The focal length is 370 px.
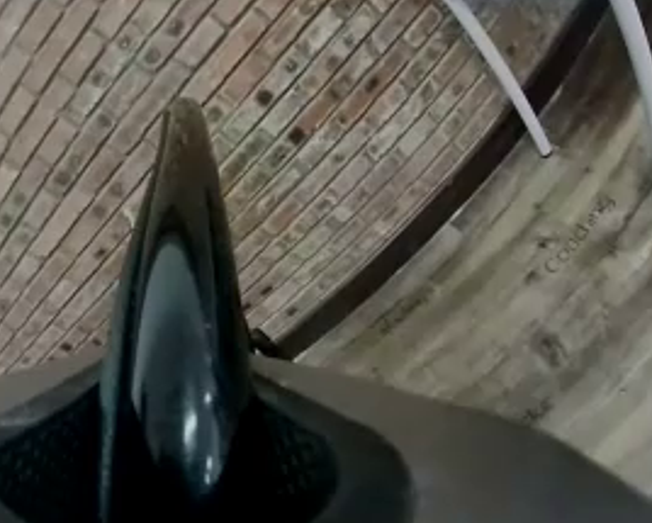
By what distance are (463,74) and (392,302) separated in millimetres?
577

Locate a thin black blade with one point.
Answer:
(173, 322)

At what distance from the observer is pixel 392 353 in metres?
0.946

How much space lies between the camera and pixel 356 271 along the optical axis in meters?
1.033

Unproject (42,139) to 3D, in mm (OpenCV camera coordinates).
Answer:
(-569, -235, 569)

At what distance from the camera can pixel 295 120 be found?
2.452 ft

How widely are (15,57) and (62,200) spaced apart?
13.31 inches

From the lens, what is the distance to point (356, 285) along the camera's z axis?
1.047 metres

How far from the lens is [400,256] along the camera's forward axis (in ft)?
3.405

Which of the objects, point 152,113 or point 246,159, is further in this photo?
point 246,159

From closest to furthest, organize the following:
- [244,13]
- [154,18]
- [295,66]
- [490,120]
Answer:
[154,18] → [244,13] → [295,66] → [490,120]

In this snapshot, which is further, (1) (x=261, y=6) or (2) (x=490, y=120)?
(2) (x=490, y=120)

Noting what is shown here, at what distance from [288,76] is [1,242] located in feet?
2.588

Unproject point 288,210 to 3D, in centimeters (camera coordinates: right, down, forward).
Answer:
(-8.3, -11.6, 86.0)

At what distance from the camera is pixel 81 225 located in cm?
70.5

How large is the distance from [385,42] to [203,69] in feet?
1.288

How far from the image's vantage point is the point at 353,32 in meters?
0.689

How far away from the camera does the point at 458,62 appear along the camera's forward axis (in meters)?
0.811
